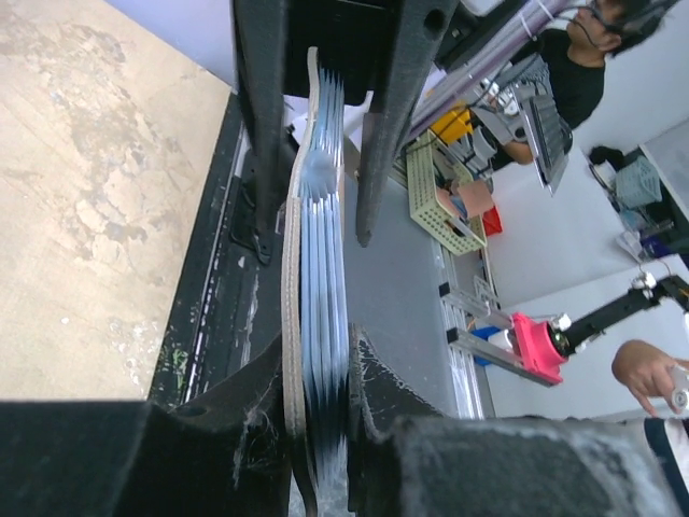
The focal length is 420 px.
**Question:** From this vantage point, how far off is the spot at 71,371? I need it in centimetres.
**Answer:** approx. 39.9 centimetres

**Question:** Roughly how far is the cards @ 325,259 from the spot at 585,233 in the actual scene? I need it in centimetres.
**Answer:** approx. 311.3 centimetres

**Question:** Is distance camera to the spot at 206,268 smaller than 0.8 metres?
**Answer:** yes

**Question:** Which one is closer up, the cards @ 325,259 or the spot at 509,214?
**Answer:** the cards @ 325,259

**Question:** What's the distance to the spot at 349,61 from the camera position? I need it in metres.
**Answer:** approx. 0.179 metres

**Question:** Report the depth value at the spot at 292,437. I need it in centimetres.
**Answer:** approx. 9.2 centimetres

